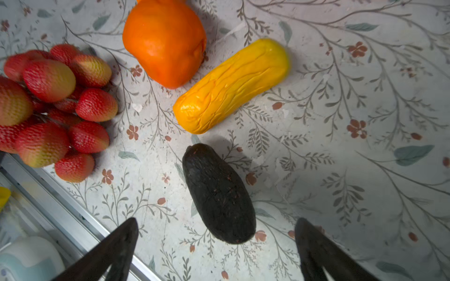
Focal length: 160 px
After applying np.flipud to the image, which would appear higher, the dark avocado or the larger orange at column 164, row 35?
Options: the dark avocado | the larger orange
the dark avocado
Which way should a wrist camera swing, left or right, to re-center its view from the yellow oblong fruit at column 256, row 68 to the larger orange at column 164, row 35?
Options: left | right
left
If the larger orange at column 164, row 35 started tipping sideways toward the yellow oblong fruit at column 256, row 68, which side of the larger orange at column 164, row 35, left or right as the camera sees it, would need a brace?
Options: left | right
right
